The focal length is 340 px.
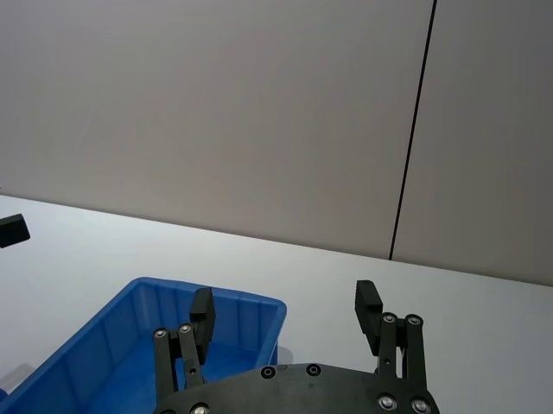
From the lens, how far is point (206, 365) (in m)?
0.36

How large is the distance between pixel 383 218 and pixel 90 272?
46.5 cm

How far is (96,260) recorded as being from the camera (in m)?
0.55

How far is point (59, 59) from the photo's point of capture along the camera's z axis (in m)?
0.61

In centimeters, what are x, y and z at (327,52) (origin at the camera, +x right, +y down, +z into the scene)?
(7.4, -22.2, 48.3)

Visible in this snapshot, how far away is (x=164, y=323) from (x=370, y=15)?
47.2cm

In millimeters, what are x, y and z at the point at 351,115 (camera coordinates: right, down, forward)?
(113, -137, 505)

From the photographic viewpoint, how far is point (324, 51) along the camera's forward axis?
484 mm

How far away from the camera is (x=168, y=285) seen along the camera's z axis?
0.38 m

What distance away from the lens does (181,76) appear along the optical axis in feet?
1.85

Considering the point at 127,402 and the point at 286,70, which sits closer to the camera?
the point at 127,402

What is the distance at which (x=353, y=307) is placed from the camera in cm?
45.5

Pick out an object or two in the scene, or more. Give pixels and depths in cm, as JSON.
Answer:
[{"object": "box", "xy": [130, 344], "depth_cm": 37.4}]

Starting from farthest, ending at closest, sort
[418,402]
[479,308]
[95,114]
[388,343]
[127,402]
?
[95,114], [479,308], [127,402], [388,343], [418,402]

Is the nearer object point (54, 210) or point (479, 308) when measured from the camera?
point (479, 308)

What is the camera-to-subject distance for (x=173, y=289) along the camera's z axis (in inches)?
14.74

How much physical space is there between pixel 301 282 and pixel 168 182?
0.32 metres

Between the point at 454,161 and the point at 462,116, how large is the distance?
63mm
